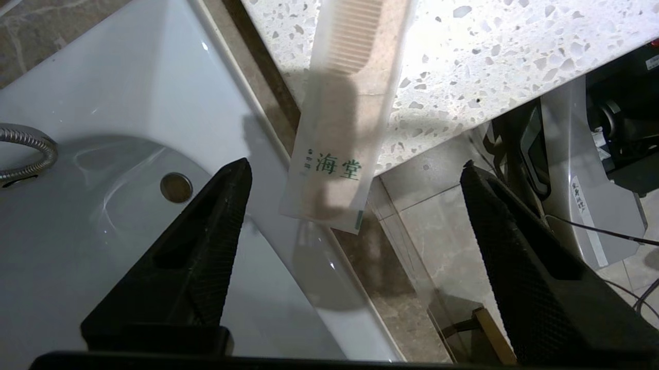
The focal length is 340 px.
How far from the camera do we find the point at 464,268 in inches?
44.68

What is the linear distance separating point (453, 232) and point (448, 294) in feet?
0.784

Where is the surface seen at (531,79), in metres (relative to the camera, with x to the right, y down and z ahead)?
(0.083, -0.045, 0.137)

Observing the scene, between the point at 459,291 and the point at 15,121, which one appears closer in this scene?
the point at 15,121

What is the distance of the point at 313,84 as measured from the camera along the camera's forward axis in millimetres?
142

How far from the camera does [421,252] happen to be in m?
1.120

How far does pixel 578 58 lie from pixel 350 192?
0.355 ft

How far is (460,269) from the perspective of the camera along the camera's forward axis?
3.725ft

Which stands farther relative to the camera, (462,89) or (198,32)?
(198,32)

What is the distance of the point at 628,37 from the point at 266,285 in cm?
89.7

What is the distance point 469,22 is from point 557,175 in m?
0.792

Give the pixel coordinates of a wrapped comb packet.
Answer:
[336,129]

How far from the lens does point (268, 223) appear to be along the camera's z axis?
414 mm

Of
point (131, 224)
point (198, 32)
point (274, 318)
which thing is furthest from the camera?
point (274, 318)

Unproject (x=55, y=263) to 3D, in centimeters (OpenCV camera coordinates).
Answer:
(-61.5, 16.6, 73.4)

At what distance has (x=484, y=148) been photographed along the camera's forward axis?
39.50 inches

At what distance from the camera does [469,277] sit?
1144 millimetres

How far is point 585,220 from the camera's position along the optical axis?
0.779 meters
